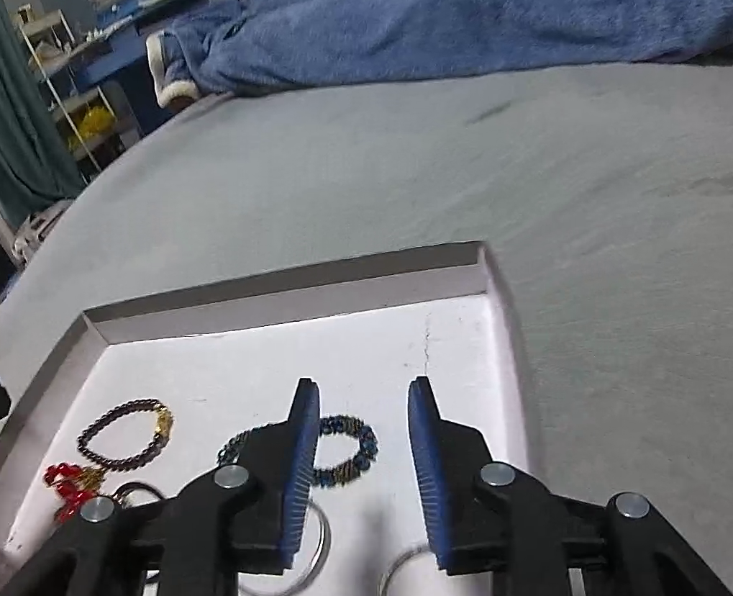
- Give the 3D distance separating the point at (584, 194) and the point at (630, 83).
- Somewhere around 32.5cm.
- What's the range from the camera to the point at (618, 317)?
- It's 20.2cm away.
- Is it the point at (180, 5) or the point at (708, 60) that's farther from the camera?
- I'd go with the point at (180, 5).
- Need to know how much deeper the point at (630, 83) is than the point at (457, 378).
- I'd say 25.9cm.
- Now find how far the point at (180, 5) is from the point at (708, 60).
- approx 137.5cm
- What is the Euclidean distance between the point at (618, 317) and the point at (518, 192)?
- They're about 14.7cm apart.
